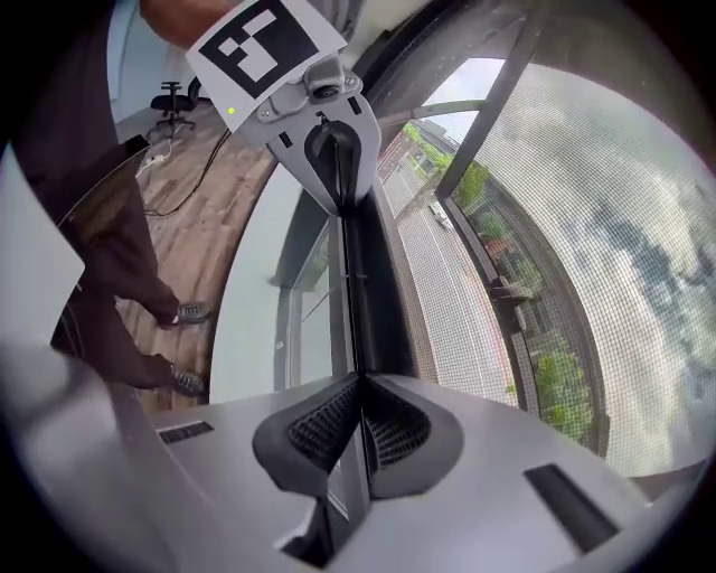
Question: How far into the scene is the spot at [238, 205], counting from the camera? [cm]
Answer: 115.8 centimetres.

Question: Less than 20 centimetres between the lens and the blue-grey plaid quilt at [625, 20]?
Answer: Can't see any blue-grey plaid quilt.

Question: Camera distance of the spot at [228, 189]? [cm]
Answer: 115.9 centimetres.

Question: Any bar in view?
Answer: Yes.

